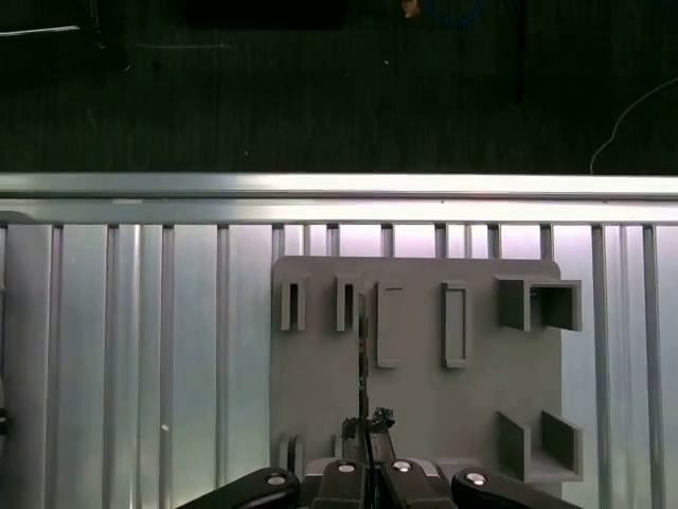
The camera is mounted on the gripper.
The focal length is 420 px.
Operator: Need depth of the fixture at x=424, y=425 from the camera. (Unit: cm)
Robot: 29.5
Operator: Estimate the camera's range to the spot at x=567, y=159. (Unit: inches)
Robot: 45.1
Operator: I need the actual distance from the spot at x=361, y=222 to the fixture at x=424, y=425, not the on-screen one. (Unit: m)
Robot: 0.151
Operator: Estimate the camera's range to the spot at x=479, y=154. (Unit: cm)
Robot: 113.1
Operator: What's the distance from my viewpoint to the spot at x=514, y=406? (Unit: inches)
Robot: 11.7
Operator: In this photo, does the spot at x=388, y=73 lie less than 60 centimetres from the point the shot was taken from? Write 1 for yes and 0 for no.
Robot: 0
